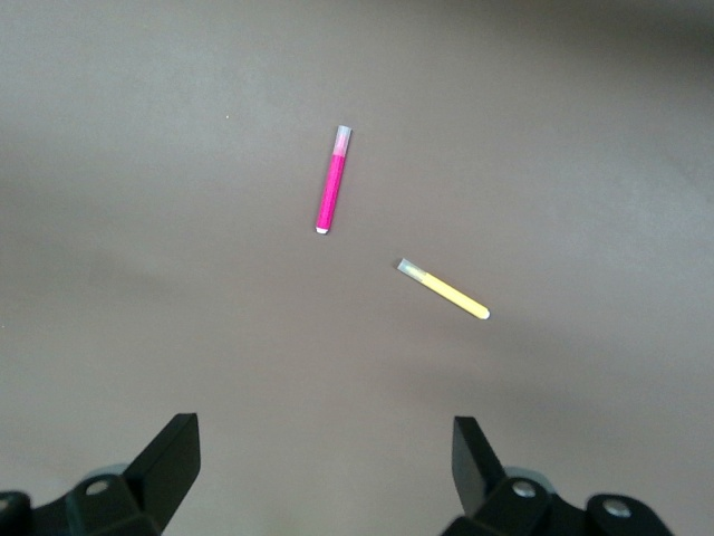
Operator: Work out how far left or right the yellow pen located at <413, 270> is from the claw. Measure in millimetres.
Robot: 83 millimeters right
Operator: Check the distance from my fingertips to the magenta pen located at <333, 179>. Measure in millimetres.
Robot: 410 millimeters
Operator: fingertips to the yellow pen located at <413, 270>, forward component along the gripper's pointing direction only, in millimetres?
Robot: 391 millimeters
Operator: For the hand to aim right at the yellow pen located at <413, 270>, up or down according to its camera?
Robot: up
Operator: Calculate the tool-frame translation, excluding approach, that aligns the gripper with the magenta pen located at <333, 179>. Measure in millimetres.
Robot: 19 millimeters left, 128 millimeters up
